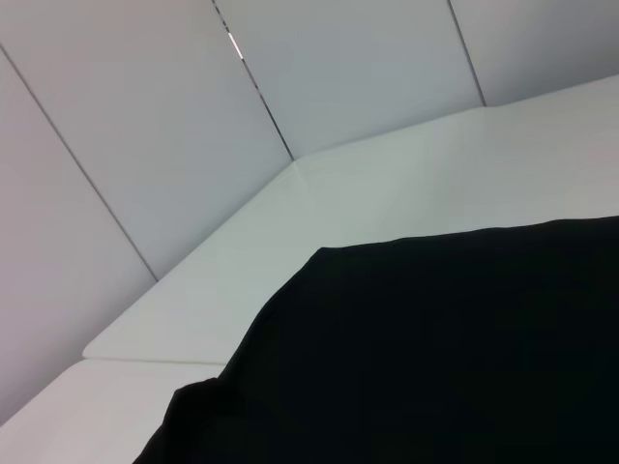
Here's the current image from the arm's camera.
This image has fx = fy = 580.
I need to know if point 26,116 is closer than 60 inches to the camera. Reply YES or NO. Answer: YES
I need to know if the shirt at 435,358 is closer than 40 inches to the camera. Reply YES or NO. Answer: YES
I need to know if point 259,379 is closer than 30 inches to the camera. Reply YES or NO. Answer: YES
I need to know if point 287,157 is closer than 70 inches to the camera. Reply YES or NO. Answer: YES
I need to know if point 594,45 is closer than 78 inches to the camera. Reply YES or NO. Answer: YES
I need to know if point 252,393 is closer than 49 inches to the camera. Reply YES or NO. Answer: YES
